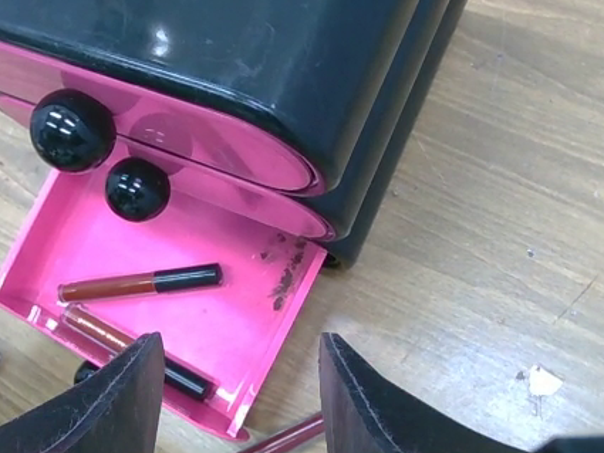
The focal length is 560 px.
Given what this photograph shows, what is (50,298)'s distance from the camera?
34.0 centimetres

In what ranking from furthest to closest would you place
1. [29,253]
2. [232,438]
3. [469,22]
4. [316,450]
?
[469,22] → [29,253] → [316,450] → [232,438]

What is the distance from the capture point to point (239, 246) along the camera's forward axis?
1.078ft

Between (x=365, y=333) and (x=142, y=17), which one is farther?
(x=365, y=333)

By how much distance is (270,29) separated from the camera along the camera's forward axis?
0.169 m

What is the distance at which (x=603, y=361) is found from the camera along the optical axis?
0.969 ft

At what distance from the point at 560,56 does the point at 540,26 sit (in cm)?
2.4

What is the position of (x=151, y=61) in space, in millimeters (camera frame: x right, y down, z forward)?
(-46, -50, 170)

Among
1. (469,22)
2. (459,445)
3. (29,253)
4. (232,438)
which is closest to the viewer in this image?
(459,445)

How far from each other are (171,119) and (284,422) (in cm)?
18.9

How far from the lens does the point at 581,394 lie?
11.49 inches

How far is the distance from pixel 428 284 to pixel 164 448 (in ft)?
0.588

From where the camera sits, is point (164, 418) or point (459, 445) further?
point (164, 418)

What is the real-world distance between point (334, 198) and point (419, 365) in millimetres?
129

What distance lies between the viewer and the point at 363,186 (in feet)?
0.795

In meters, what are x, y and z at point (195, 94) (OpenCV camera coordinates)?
(-0.032, -0.039, 0.169)

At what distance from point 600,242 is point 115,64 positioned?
0.269 meters

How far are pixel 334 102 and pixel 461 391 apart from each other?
191 mm

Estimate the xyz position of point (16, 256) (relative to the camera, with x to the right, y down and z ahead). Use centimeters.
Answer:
(-17.1, 1.8, 32.1)

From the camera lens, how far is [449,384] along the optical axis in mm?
302

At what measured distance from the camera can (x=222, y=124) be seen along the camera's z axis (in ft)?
0.587

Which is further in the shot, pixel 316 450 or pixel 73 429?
pixel 316 450

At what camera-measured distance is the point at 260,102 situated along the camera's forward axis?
166mm
